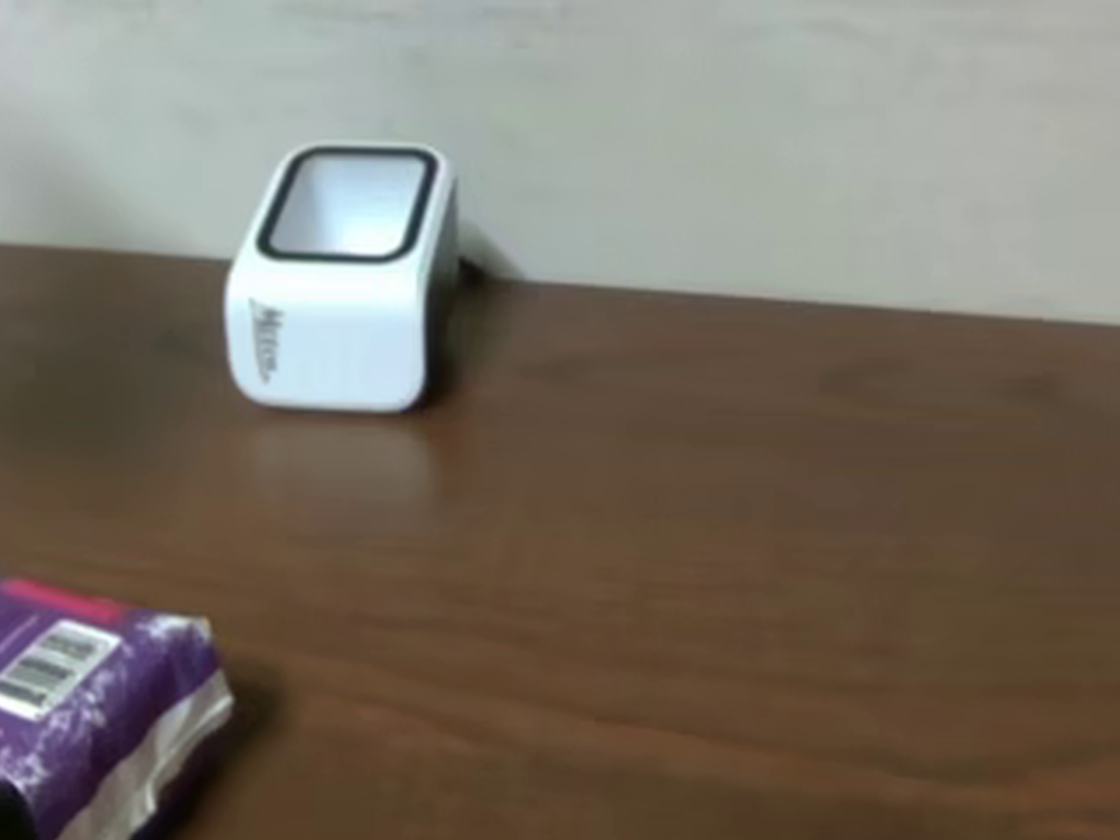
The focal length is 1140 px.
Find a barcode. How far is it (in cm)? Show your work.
Pixel: (78, 645)
Opposite edges: (8, 710), (92, 626)
Size in pixels = sqrt((92 - 8)^2 + (710 - 626)^2) = 119 px
Real size ≈ 2.8 cm
Depth = focal length * real size / size in pixels = 1140 * 2.8 / 119 = 26.8 cm
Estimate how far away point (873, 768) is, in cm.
32.1
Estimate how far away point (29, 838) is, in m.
0.093
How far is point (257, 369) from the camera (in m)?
0.491
